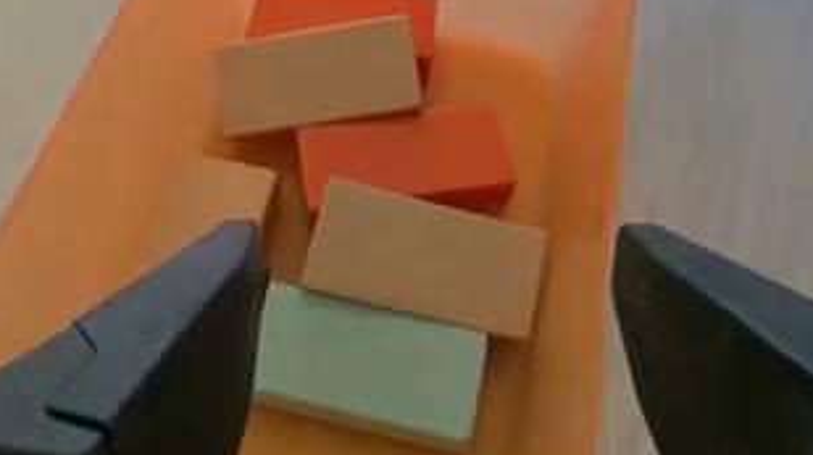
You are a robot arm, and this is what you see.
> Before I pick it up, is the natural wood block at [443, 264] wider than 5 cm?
No
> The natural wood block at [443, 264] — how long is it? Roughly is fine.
6 cm
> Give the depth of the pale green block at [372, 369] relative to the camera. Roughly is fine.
21 cm
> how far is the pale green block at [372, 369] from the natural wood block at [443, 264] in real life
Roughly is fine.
3 cm
